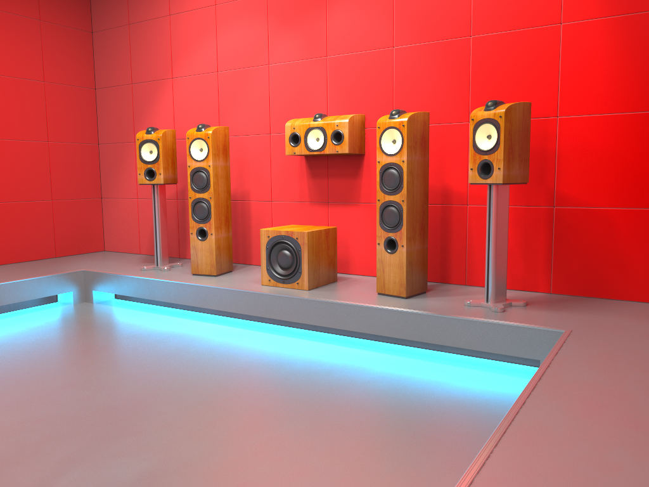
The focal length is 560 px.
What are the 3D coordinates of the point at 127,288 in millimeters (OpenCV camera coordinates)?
(-1404, 323, 4011)

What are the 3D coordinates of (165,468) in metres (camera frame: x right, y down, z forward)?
(-0.52, 0.73, 1.83)

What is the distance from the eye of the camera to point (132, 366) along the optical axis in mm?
2810

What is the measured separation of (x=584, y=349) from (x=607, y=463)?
952 mm

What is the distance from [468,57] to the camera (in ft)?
11.0

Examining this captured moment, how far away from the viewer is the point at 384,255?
3206 millimetres

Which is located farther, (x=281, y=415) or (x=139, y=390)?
(x=139, y=390)

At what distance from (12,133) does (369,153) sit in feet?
9.65

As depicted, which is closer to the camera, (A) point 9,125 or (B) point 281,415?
(B) point 281,415

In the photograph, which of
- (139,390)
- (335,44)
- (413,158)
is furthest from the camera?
(335,44)

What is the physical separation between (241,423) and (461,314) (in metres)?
1.22

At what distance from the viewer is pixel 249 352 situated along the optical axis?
9.89ft

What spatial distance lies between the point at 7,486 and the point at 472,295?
7.90 ft

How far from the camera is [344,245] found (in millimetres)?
3940

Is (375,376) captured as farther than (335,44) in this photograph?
No

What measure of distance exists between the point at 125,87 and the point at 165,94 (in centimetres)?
50

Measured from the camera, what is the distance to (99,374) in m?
2.71

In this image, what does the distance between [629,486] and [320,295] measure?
214 cm

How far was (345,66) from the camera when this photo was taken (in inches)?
149

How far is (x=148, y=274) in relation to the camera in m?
4.04

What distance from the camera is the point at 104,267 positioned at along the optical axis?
4372 mm

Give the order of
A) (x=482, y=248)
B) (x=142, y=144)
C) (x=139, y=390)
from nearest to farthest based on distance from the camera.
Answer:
(x=139, y=390) → (x=482, y=248) → (x=142, y=144)

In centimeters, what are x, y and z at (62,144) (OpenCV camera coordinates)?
(-229, -86, 492)
